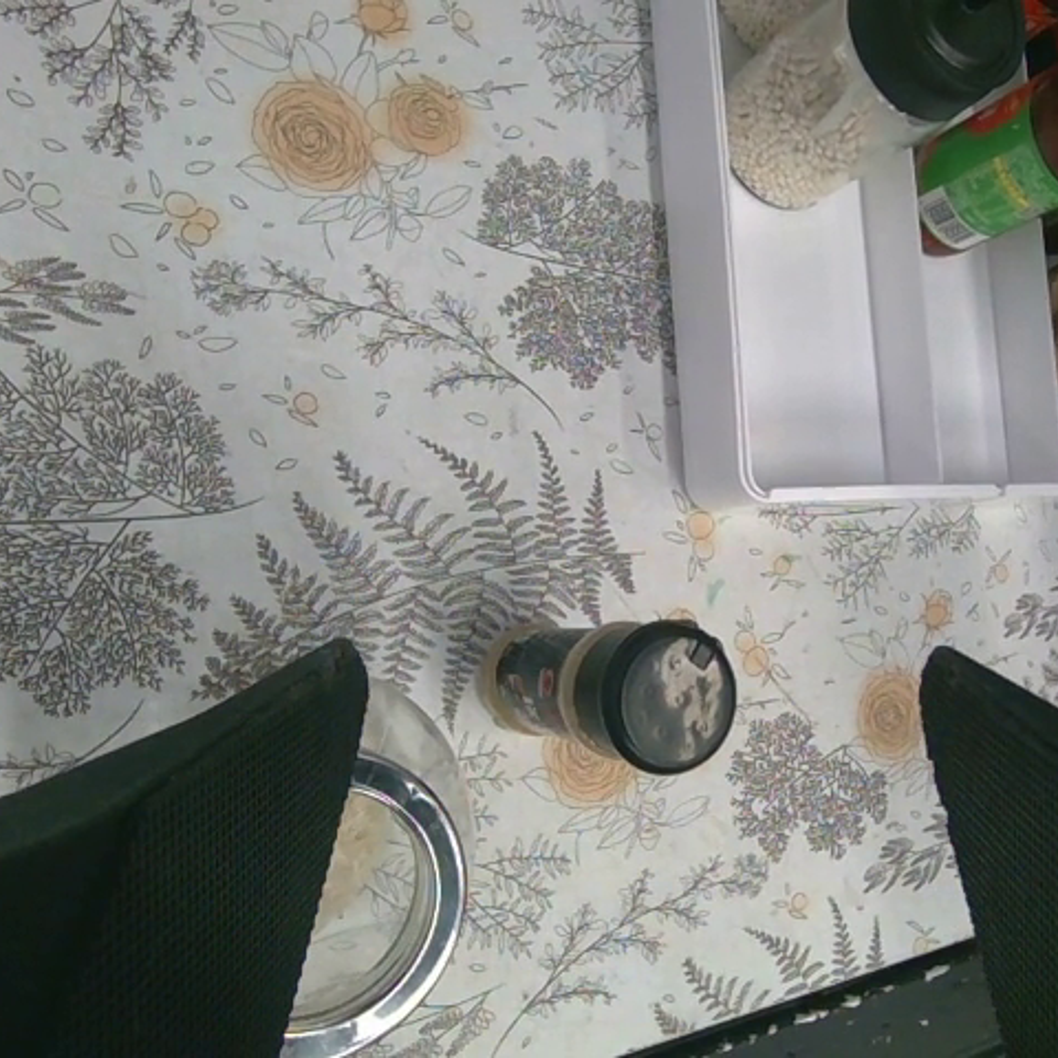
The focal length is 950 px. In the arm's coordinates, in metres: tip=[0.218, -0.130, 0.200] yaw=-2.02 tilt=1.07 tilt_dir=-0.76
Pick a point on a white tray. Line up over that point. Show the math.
White tray: pixel (871, 391)
Where the gripper would land: (373, 653)
Error right in the picture ≈ 0.215 m
Error up in the picture ≈ 0.118 m
Picture right, in the arm's axes = (cos(yaw), sin(yaw)) = (cos(-2.02), sin(-2.02)) = (-0.434, -0.901)
Picture up, in the arm's axes = (-sin(yaw), cos(yaw)) = (0.901, -0.434)
Move = error right · picture right + error up · picture up = 0.215 · (-0.434, -0.901) + 0.118 · (0.901, -0.434) = (0.013, -0.245) m
Goal = tip + move = (0.218, -0.130) + (0.013, -0.245) = (0.231, -0.375) m
Distance to move = √(0.013² + (-0.245)²) = 0.245 m
Lined up already (within 0.02 m)? 0.245 ≥ 0.02, so no
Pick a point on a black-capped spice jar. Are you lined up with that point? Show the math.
Black-capped spice jar: pixel (624, 688)
Where the gripper would land: (373, 653)
Error right in the picture ≈ 0.041 m
Error up in the picture ≈ -0.008 m
Picture right, in the arm's axes = (cos(yaw), sin(yaw)) = (cos(-2.02), sin(-2.02)) = (-0.434, -0.901)
Picture up, in the arm's axes = (-sin(yaw), cos(yaw)) = (0.901, -0.434)
Move = error right · picture right + error up · picture up = 0.041 · (-0.434, -0.901) + (-0.008) · (0.901, -0.434) = (-0.025, -0.033) m
Goal = tip + move = (0.218, -0.130) + (-0.025, -0.033) = (0.193, -0.163) m
Distance to move = √((-0.025)² + (-0.033)²) = 0.041 m
Lined up (within 0.02 m)? 0.041 ≥ 0.02, so no
